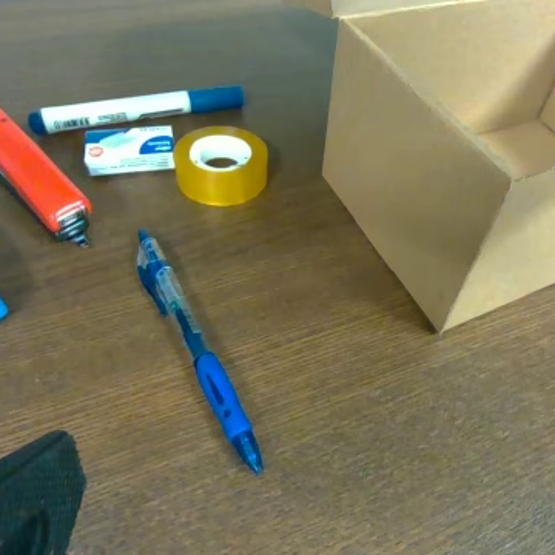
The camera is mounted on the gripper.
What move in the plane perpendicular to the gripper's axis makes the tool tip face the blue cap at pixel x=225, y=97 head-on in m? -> Left 0.074 meters and up 0.032 meters
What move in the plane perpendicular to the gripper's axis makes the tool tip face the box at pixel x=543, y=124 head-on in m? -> Right 0.166 meters and up 0.010 meters
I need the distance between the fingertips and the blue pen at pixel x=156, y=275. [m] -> About 0.183 meters
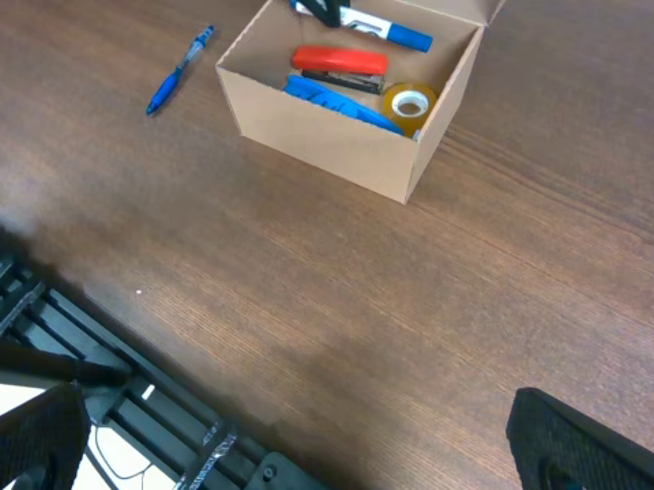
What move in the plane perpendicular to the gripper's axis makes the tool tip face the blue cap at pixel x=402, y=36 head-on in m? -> Right 0.092 meters and up 0.077 meters
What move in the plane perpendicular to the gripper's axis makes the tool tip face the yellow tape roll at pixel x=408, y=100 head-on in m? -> Right 0.109 meters and up 0.017 meters
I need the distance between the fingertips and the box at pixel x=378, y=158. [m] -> About 0.311 meters
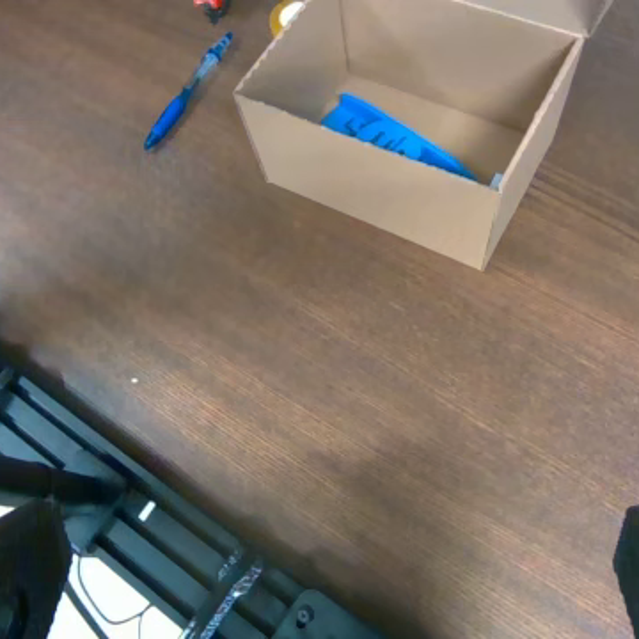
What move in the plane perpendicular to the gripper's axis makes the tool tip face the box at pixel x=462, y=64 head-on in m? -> Right 0.088 meters and up 0.065 meters
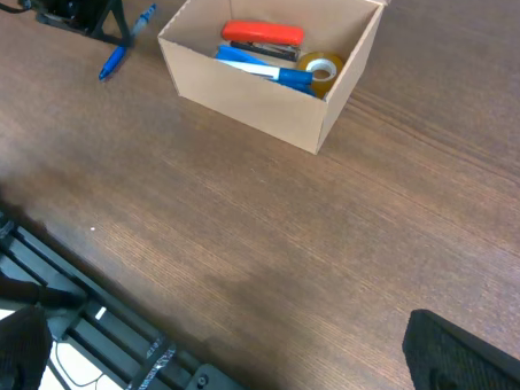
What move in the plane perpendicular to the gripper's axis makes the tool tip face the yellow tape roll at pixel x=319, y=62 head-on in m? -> Right 0.108 meters and up 0.022 meters
